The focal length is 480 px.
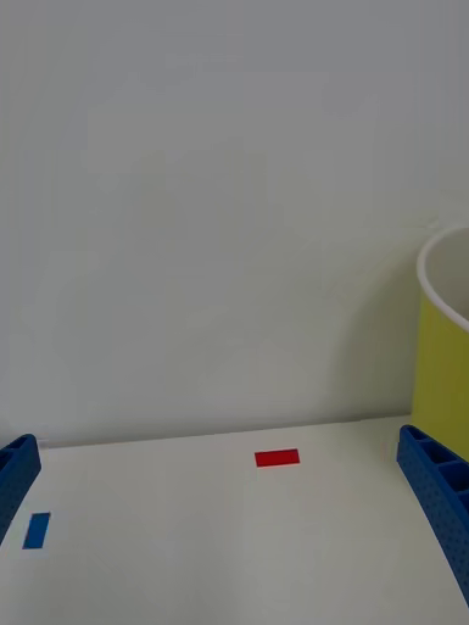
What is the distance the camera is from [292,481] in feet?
1.583

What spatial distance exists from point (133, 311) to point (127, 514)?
198 millimetres

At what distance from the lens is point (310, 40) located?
0.324 meters

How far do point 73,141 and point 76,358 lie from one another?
8.43 inches

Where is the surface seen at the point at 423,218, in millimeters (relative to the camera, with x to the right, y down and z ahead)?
(161, -80, 411)

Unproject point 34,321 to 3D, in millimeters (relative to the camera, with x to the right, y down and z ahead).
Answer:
(-187, 8, 442)

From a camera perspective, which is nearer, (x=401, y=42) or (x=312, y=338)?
(x=401, y=42)

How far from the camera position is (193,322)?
457 millimetres

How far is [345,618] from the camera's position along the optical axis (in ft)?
1.240

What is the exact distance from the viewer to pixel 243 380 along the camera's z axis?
1.655ft

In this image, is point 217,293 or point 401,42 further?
point 217,293

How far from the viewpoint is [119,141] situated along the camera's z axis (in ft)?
1.161

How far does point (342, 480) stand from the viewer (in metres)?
0.480

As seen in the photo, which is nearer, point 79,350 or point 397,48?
point 397,48

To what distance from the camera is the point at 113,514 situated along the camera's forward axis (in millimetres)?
463

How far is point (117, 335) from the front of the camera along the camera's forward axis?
0.460 meters

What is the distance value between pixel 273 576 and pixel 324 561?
0.154 ft

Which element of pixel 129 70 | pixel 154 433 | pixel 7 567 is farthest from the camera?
pixel 154 433

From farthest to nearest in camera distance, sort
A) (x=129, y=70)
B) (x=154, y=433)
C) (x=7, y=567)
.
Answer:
(x=154, y=433)
(x=7, y=567)
(x=129, y=70)

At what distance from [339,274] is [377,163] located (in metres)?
0.103

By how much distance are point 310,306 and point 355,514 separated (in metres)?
0.199

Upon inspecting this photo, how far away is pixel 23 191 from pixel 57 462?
11.74 inches

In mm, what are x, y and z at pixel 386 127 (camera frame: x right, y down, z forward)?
(115, -141, 363)
